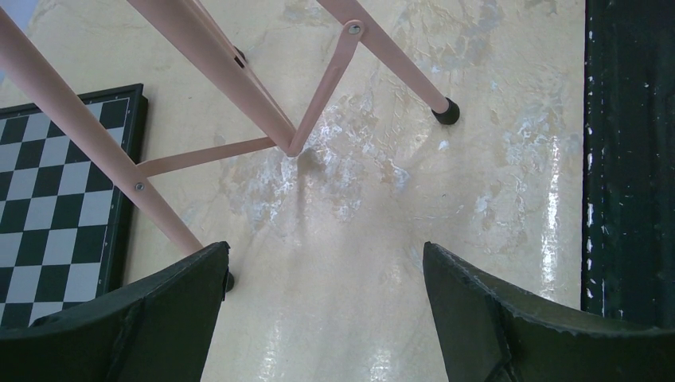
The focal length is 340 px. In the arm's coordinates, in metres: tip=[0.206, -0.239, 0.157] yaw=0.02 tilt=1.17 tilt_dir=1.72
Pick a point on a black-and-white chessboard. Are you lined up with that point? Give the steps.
Black-and-white chessboard: at (64, 208)
Going straight down, the gripper lands at: (380, 275)
Error right in the picture ≈ -0.325 m
Error up in the picture ≈ 0.070 m
Picture right, in the arm's axes = (cos(yaw), sin(yaw)) = (cos(0.02), sin(0.02)) = (1.000, 0.020)
Picture up, in the arm's axes = (-sin(yaw), cos(yaw)) = (-0.020, 1.000)
Move = error right · picture right + error up · picture up = -0.325 · (1.000, 0.020) + 0.070 · (-0.020, 1.000) = (-0.326, 0.064) m
Target = tip + move = (0.206, -0.239) + (-0.326, 0.064) = (-0.120, -0.175) m
Length of the move = √((-0.326)² + 0.064²) = 0.332 m
Lined up (within 0.02 m)? 0.332 ≥ 0.02, so no
